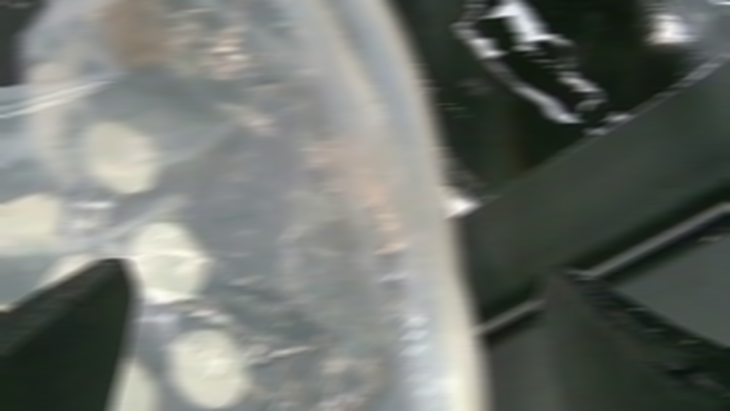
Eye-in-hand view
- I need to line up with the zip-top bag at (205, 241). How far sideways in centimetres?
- 4.7 centimeters left.
